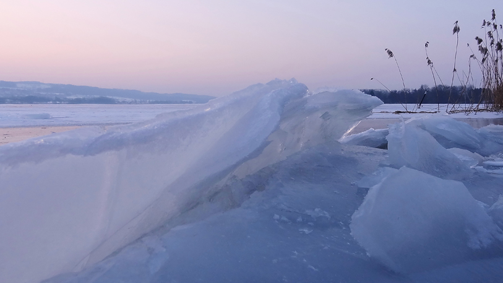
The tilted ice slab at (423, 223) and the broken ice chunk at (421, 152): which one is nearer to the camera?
the tilted ice slab

